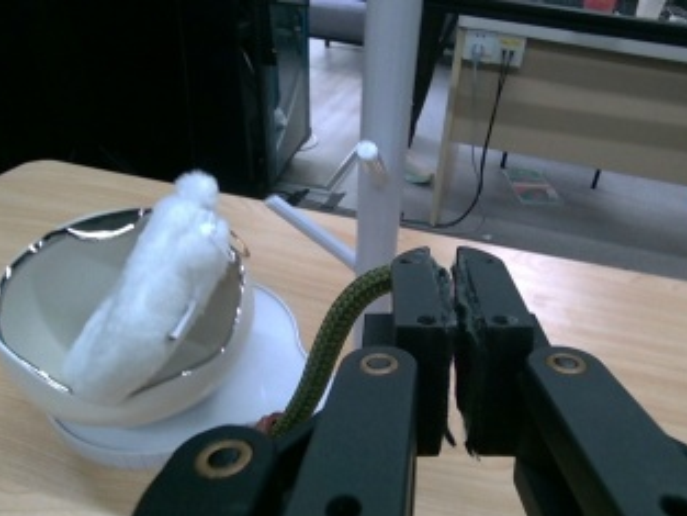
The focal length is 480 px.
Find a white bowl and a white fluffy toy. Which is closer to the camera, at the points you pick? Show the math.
White bowl: at (58, 279), depth ≈ 29.3 cm
White fluffy toy: at (152, 306), depth ≈ 21.8 cm
Comparison: 21.8 < 29.3
Closer to the camera: white fluffy toy
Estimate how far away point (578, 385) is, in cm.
6.6
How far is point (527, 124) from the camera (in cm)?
146.1
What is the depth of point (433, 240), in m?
0.510
